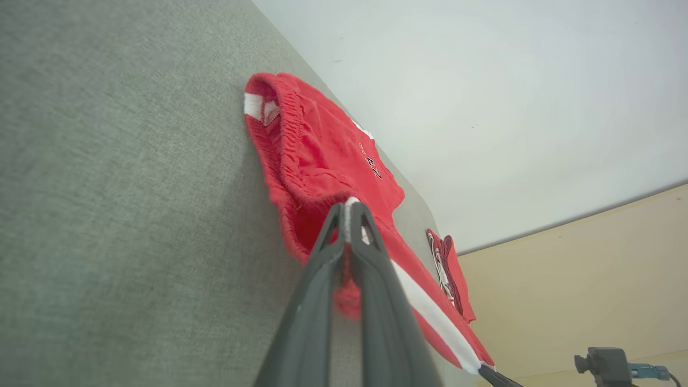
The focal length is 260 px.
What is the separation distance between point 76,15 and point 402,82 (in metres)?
0.592

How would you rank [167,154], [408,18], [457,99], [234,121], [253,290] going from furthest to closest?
[457,99], [408,18], [234,121], [253,290], [167,154]

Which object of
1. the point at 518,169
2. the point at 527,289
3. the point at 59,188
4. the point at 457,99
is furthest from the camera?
the point at 527,289

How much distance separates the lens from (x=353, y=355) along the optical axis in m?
0.229

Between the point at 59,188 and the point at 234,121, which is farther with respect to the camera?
the point at 234,121

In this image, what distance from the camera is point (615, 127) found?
0.780 meters

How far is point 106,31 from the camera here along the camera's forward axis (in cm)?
14.3

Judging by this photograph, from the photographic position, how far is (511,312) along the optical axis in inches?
44.33

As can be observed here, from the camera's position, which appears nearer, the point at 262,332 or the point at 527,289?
the point at 262,332

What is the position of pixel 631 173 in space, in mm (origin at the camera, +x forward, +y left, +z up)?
(979, -1150, 118)

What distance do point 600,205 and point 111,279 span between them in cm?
163.2

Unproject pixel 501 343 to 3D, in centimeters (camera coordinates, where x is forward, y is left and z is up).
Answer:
(111.0, -68.9, -61.8)

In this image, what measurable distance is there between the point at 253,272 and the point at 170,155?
0.091 metres

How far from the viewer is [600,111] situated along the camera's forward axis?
723 mm

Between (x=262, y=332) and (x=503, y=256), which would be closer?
(x=262, y=332)

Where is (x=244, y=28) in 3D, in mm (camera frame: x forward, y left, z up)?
(283, 113, 196)

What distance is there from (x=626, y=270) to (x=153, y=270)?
4.711ft

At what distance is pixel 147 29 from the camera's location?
0.551ft

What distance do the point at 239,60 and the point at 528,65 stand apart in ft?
2.220

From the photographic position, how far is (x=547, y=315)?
1.044 metres

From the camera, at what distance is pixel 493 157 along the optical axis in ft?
2.726

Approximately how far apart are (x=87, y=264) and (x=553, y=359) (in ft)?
4.655

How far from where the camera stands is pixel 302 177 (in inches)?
7.52
